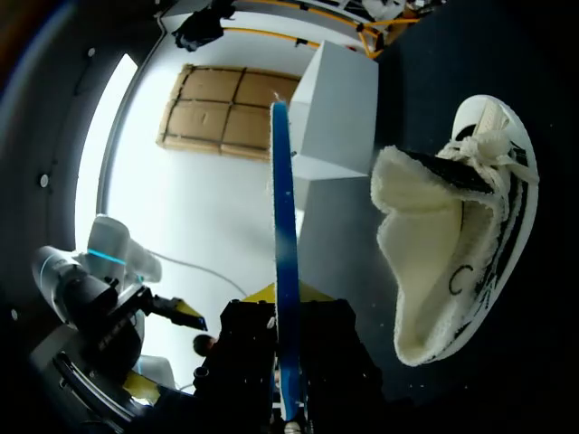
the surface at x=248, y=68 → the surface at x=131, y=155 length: 1.33 meters
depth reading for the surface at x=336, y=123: 0.31 meters
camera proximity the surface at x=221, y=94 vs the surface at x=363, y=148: the surface at x=363, y=148
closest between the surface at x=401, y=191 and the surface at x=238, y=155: the surface at x=401, y=191
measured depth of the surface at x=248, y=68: 1.28 meters
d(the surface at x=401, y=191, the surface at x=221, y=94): 1.64 meters
